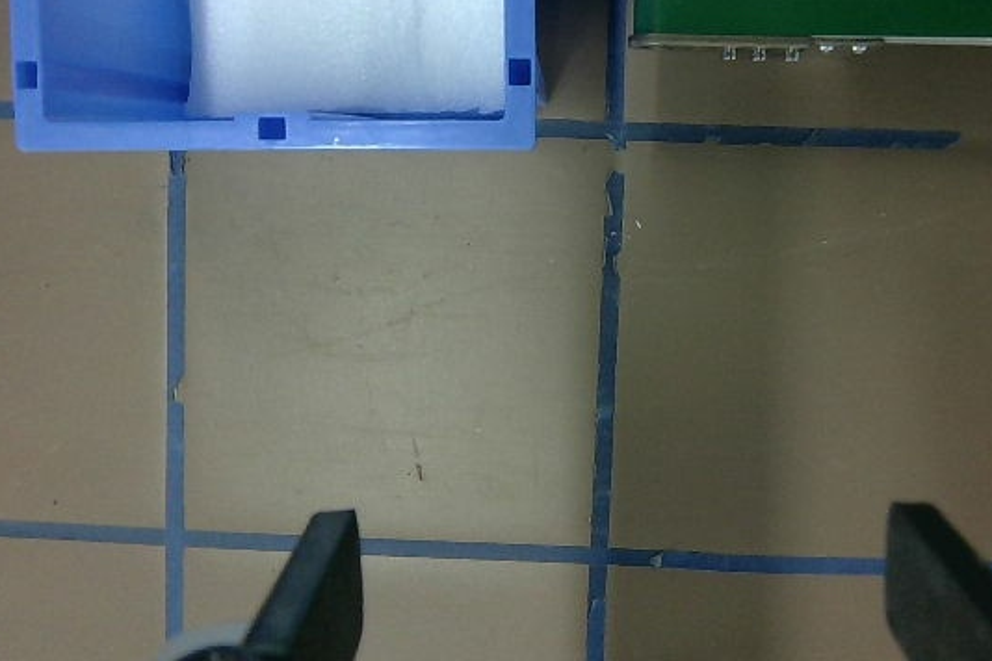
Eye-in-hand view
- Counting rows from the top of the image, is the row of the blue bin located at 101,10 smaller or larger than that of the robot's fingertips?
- smaller
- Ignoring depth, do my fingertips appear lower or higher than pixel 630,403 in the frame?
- lower
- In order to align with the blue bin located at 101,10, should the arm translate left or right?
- left
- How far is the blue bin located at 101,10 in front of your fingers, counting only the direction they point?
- approx. 8.7 inches
